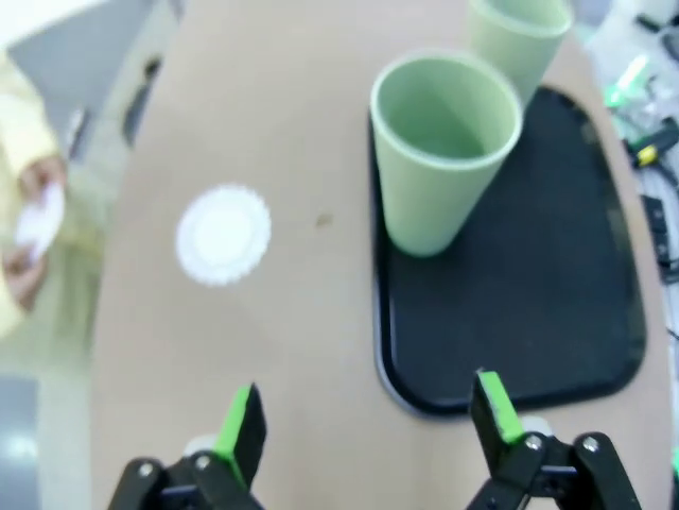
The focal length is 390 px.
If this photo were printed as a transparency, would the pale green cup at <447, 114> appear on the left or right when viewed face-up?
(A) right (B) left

(A) right

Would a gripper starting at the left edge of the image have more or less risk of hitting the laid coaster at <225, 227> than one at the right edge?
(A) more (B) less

(A) more

